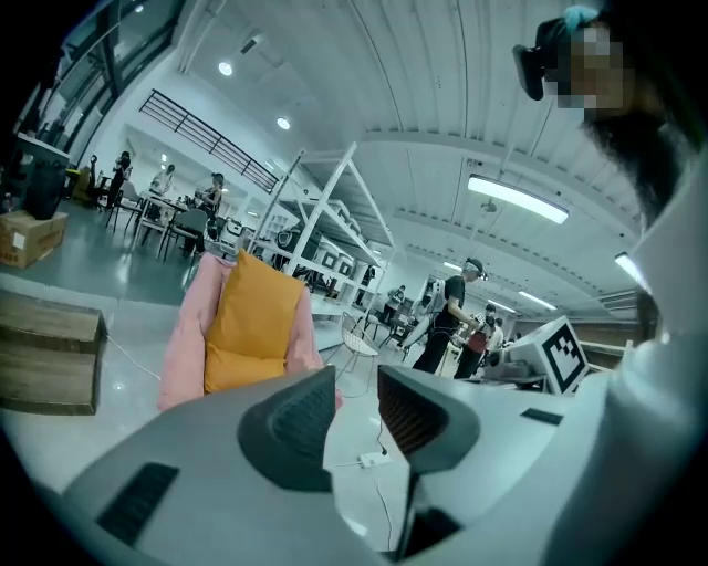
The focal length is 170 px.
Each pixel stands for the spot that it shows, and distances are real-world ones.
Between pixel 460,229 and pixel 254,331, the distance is three hundred fifty-seven centimetres.
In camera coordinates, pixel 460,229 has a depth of two hundred eighty-four centimetres.
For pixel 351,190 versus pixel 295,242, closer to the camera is pixel 295,242.
